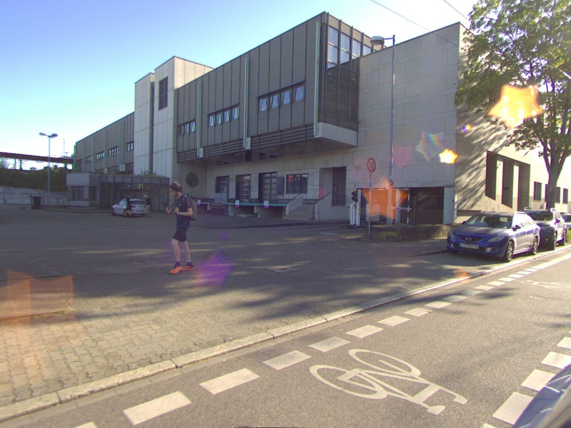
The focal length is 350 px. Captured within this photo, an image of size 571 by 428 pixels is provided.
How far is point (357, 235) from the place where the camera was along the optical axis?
14.7 m

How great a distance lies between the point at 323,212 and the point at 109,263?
1813 cm

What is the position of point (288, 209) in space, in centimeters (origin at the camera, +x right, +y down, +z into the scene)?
(23, -33, 2618)

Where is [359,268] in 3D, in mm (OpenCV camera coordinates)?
(1751, 1241, 8487)

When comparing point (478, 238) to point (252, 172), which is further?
point (252, 172)

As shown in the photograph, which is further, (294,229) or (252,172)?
(252,172)

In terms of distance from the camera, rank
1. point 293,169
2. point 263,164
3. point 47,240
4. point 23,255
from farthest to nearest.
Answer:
point 263,164, point 293,169, point 47,240, point 23,255

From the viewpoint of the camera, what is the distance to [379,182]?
80.0ft

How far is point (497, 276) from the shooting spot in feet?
27.9

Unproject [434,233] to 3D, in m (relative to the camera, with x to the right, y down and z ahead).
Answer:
(6.62, 0.84, 16.10)

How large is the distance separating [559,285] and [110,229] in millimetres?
15920

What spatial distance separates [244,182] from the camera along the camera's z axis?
36588mm

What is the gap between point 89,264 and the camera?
7325 millimetres

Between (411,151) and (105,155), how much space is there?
5221 centimetres

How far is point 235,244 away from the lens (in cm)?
1117

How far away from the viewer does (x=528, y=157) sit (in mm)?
29935

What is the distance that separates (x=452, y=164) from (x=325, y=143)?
9.92m

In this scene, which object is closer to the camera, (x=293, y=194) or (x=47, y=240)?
(x=47, y=240)

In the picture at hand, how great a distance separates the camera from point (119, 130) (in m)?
52.5

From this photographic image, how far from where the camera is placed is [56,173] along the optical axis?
219 feet

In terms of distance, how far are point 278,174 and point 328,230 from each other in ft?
50.2

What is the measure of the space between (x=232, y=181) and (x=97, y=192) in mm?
14905

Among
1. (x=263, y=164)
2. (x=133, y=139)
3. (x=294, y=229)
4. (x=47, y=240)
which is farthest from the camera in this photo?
(x=133, y=139)
